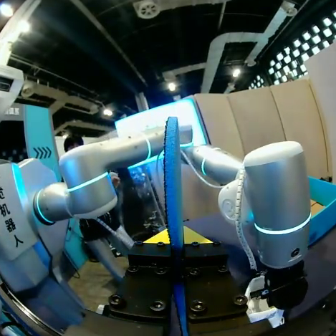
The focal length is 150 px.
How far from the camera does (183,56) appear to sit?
382.3cm

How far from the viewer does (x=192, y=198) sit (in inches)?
83.29

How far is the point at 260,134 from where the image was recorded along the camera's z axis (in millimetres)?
2032

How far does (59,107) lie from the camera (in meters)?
3.66

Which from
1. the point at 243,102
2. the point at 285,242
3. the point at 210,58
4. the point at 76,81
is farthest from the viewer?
the point at 210,58

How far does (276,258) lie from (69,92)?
5121mm

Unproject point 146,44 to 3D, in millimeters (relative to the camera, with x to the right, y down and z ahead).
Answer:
(-635, -3247, 2972)

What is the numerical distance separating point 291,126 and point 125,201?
10.028 feet

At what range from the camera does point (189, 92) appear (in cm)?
527.7

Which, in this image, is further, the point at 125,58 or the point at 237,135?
the point at 125,58

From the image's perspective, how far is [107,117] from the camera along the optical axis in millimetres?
5431

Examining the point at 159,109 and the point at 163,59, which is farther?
the point at 163,59

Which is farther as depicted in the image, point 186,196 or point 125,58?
point 125,58

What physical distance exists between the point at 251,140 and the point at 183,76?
414.3 cm

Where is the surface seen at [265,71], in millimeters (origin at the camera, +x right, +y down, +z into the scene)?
(3482, -3621, 3827)

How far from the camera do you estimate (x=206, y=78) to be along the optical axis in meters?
4.74

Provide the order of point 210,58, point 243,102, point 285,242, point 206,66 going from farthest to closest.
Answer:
point 206,66
point 210,58
point 243,102
point 285,242

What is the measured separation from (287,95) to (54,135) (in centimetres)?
403.6

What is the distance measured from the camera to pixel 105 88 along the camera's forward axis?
419.9 cm

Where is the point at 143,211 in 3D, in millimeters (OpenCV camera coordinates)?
(-410, 701, 2343)

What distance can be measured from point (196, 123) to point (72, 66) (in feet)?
11.58

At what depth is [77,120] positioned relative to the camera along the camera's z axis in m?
4.74

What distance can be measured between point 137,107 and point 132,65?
1805mm
